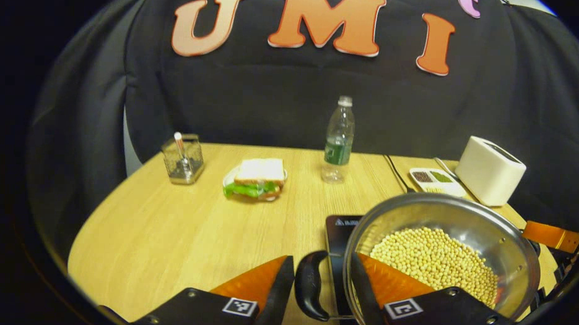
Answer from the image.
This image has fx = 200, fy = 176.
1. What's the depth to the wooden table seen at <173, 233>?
about 300 mm
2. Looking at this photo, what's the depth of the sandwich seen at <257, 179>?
about 409 mm
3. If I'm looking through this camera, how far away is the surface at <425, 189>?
about 386 mm
